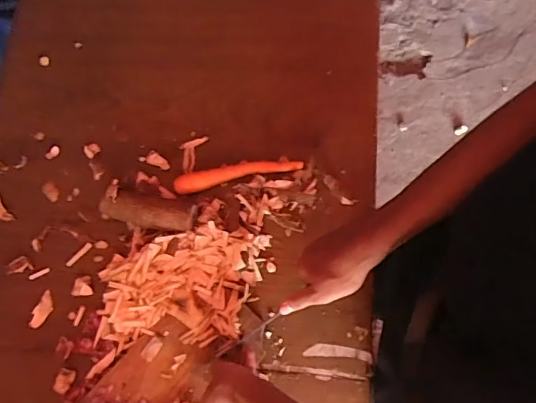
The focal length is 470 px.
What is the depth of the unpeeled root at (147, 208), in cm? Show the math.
Opposite edges: (99, 201), (194, 219)
Actual span ~ 13.6 cm
Span in the image = sqrt((194 - 99)**2 + (219 - 201)**2) = 97 px
Distance = focal length * actual span / span in the image = 470 * 13.6 / 97 = 65.9 cm
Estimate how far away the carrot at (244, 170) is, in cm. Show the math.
Opposite edges: (172, 187), (302, 161)
Actual span ~ 19.0 cm
Span in the image = sqrt((302 - 172)**2 + (187 - 161)**2) = 133 px
Distance = focal length * actual span / span in the image = 470 * 19.0 / 133 = 67.1 cm
